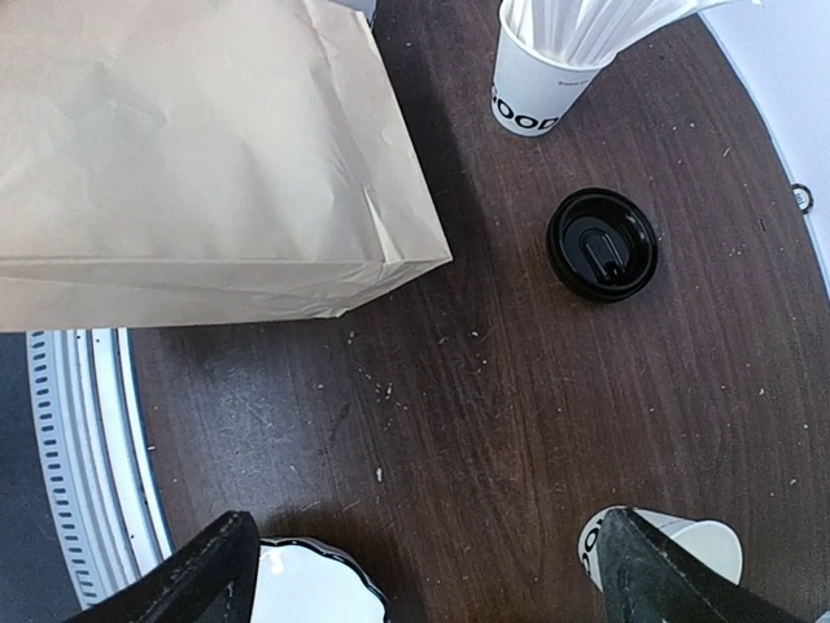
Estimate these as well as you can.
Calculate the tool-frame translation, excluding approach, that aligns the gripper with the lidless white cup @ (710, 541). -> Right by 172 mm, down by 121 mm
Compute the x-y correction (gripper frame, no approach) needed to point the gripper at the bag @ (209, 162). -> Left by 87 mm, up by 78 mm
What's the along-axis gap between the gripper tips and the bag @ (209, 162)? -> 104 mm
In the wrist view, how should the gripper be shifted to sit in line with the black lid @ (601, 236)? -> Right by 140 mm, up by 8 mm
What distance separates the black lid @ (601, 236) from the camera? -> 328 mm
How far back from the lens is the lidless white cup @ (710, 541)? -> 199 mm
